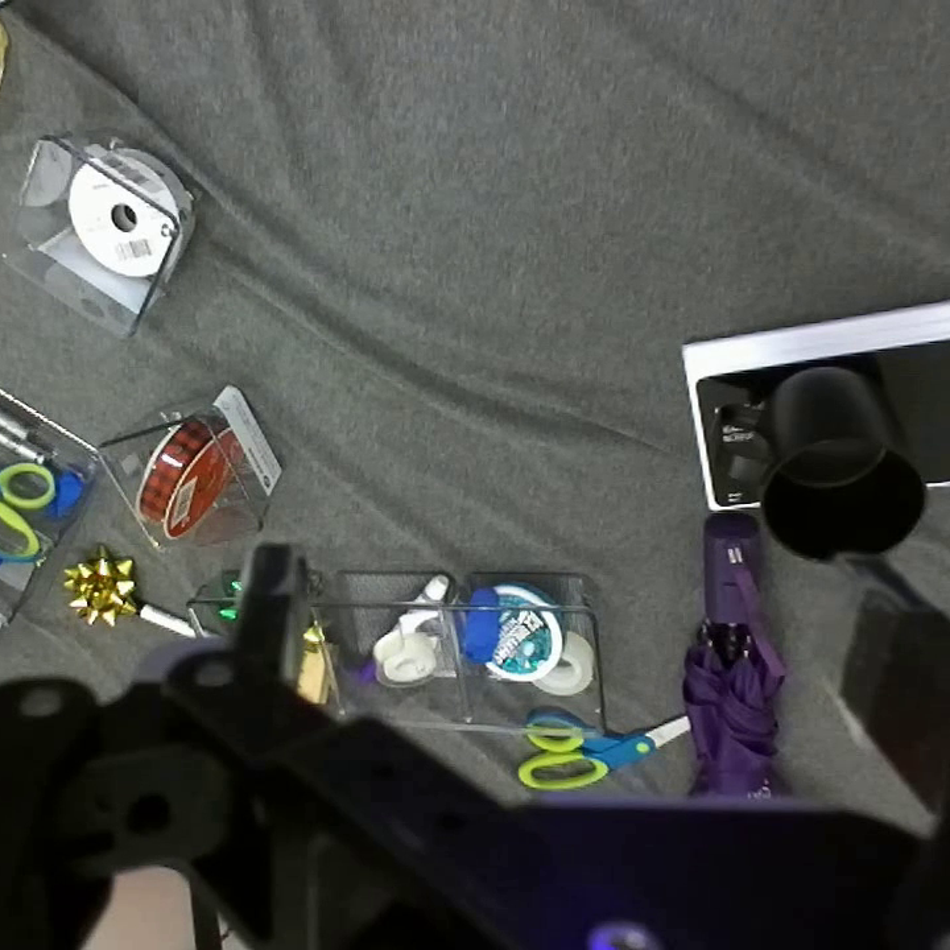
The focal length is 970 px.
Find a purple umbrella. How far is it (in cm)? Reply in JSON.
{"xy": [735, 670], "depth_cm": 72.4}
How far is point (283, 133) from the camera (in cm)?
63.4
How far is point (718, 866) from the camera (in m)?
0.088
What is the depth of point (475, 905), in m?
0.073
